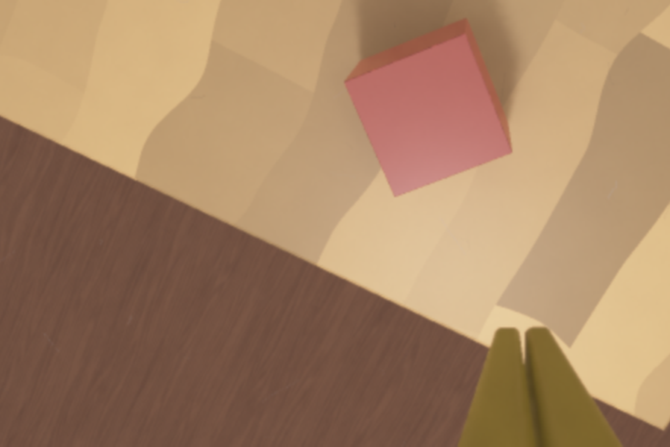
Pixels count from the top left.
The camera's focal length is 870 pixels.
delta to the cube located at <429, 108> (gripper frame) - left: 0.021 meters / up: 0.010 meters / forward: 0.155 meters
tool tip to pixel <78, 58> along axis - 0.203 meters
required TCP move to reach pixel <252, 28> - left: 0.092 meters / up: 0.032 meters / forward: 0.201 meters
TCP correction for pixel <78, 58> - left: 0.163 meters / up: 0.019 meters
